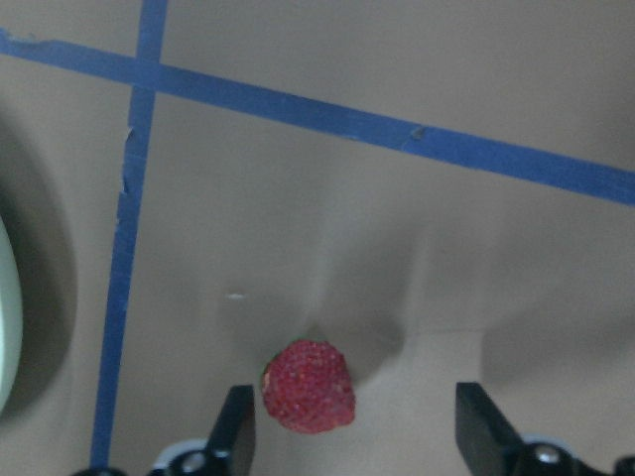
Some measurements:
Q: Right or left: which way to slide the gripper toward the strawberry at pixel 308,389?
A. left
B. right
A: A
Q: Distance of the strawberry at pixel 308,389 from the lens?
A. 0.097 meters
B. 0.155 meters
C. 0.061 meters
D. 0.038 meters
A: B
